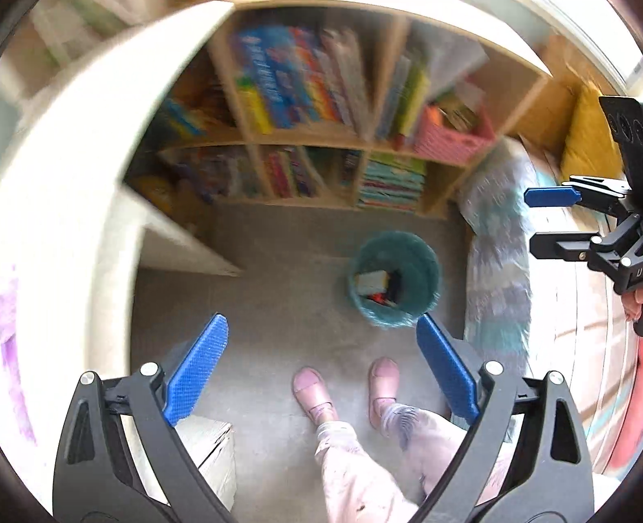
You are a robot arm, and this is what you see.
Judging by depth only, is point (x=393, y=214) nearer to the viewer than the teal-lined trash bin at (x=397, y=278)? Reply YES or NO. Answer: NO
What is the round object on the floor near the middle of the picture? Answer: A trash bin
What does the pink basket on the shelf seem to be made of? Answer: It seems to be made of plastic.
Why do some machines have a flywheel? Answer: A flywheel stores rotational energy and helps keep the machine's speed steady.
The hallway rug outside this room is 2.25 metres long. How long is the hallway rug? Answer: 2.25 metres
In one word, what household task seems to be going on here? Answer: Tidying
